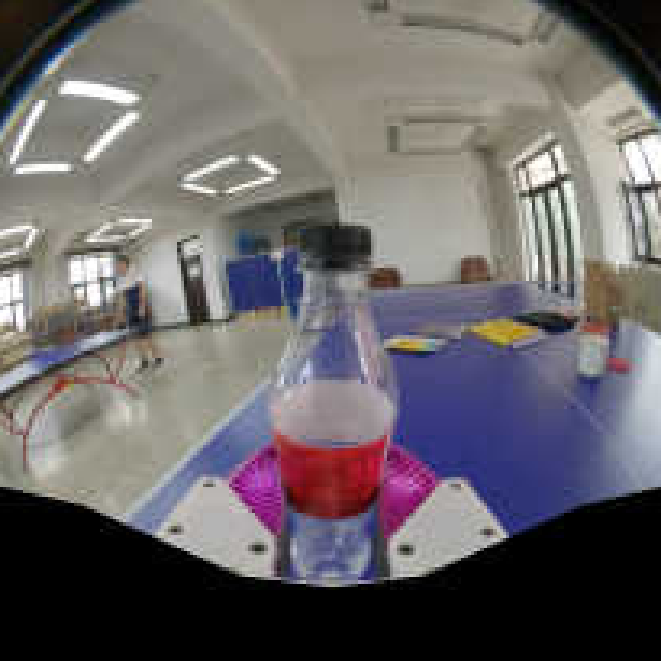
[request] What distance is point (391, 166) from the camera at in cm?
[reply] 570 cm from the camera.
[request] How much farther into the scene does point (498, 130) lie than point (498, 298) in cm?
[reply] Estimated 225 cm.
[request] does point (246, 333) sit closer to the lens than point (137, 482) does
Return a boolean.
[reply] false
[request] Estimate depth: point (433, 282). Answer in cm.
[reply] Around 628 cm.
[request] What depth would a depth sensor at the camera report for point (166, 446) in cm?
[reply] About 191 cm from the camera.
[request] How far is it from point (498, 130) over to point (498, 298) in cm?
[reply] It comes to 509 cm.
